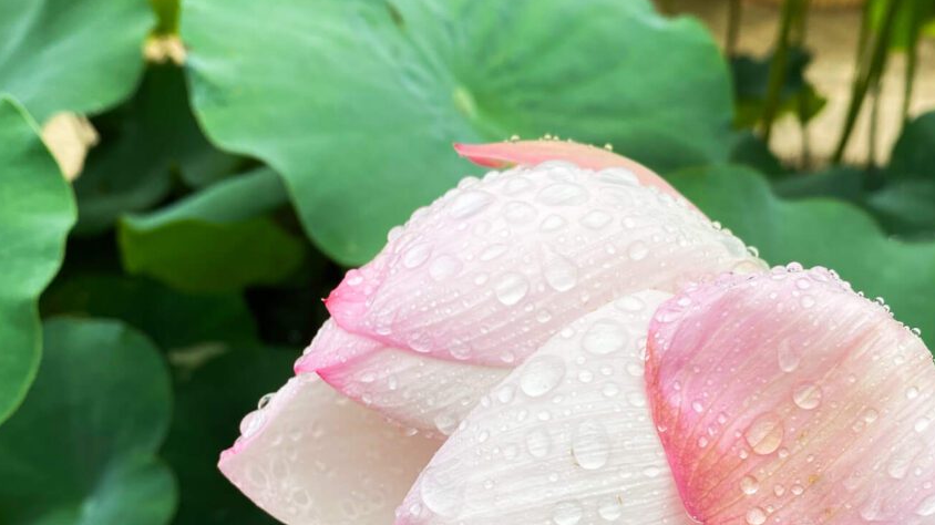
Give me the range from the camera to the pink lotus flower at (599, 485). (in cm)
34cm
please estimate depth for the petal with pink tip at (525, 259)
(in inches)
14in
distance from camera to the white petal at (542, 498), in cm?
33cm
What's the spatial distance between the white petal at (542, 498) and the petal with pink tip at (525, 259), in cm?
6cm
